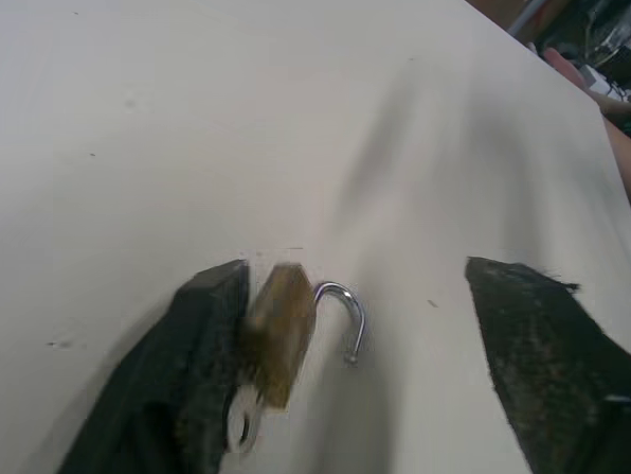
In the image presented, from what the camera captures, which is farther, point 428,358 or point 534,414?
point 428,358

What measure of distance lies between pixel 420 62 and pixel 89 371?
0.269 metres

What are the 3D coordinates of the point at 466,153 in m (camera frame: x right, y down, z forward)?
(0.084, -0.047, 0.230)

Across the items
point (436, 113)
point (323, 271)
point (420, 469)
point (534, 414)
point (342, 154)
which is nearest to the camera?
point (534, 414)

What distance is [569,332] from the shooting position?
2.58 inches

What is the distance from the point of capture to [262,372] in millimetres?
93

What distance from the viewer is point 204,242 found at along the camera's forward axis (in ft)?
0.383

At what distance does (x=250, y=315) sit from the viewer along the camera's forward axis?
0.304 ft

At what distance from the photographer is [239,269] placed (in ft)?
0.328

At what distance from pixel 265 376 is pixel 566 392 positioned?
0.059 meters

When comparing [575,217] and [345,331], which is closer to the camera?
[345,331]

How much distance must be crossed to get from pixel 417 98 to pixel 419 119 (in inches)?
0.89

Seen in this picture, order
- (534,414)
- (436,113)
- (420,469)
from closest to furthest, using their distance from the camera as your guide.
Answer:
(534,414), (420,469), (436,113)

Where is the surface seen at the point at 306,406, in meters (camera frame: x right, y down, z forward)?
(-0.002, 0.041, 0.102)

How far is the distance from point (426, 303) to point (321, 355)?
4.8 cm

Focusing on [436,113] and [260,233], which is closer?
[260,233]

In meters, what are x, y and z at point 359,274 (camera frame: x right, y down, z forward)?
(0.014, 0.012, 0.138)

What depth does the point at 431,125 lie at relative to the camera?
23.0 centimetres

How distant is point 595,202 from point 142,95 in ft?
0.960

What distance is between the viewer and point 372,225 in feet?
0.513

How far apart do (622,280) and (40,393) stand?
275 mm

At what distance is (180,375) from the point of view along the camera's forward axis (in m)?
0.063

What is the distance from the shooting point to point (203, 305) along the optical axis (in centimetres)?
7.6
